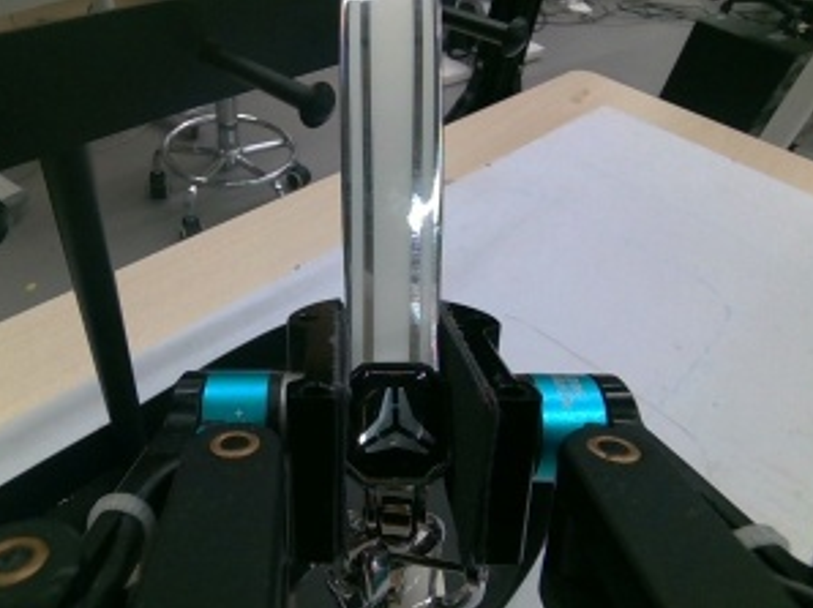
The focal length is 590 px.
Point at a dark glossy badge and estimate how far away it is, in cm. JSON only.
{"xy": [394, 418], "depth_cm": 8.9}
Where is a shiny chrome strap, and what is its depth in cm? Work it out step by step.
Pixel: (391, 162)
Opposite edges: (341, 189), (442, 187)
Size in pixels = √((442 − 341)² + (189 − 187)²) = 101 px
Actual size ≈ 1.6 cm
Depth = focal length × actual size / size in pixels = 590 × 1.6 / 101 = 9.3 cm
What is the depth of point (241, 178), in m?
1.512
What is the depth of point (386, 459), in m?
0.089
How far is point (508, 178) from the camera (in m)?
0.461
